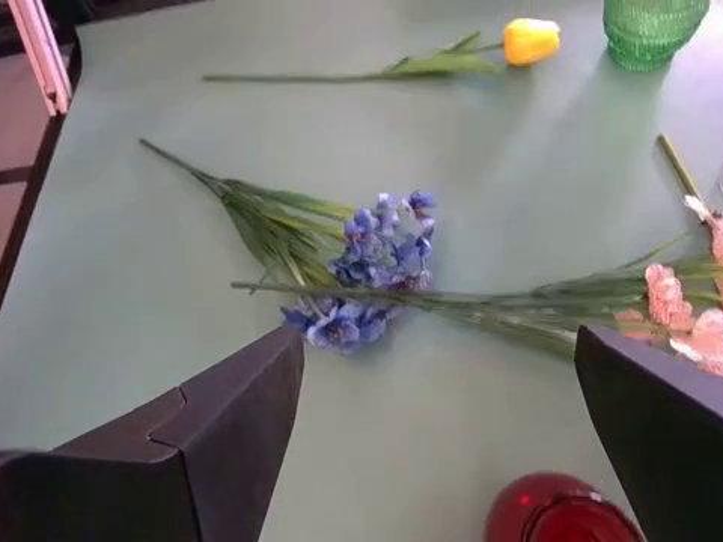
If you read the image row by row starting at the bottom edge, which of the yellow tulip bud @ 530,39 or the red vase @ 550,509 comes up first?
Answer:
The red vase
Which side should I shove the red vase @ 550,509 from, right or left, so it slides out of the frame across the more distant side edge?
Answer:
Right
